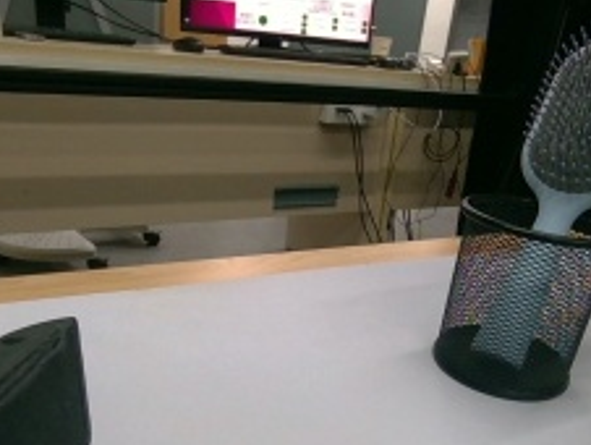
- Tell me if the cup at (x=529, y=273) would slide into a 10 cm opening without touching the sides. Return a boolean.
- True
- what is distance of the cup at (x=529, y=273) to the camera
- Roughly 29.6 cm from the viewpoint.
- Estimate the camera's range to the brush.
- Approximately 33.0 cm.
